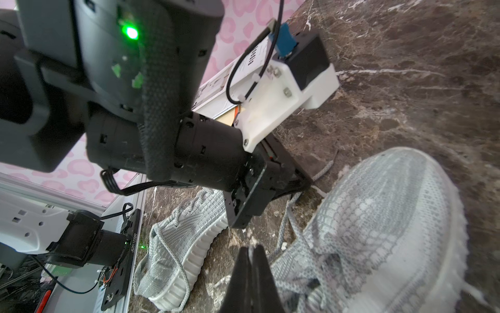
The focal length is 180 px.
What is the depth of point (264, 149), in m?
0.130
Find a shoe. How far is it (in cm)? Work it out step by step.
Pixel: (181, 237)
Endpoints: (151, 229), (204, 258)
Span in pixels = √((204 − 151)² + (258 − 229)²) = 60 px
Real span ≈ 8.4 cm
Distance = focal length × real span ÷ span in pixels = 180 × 8.4 ÷ 60 = 25.2 cm
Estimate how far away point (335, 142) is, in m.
0.223
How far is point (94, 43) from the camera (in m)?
0.073
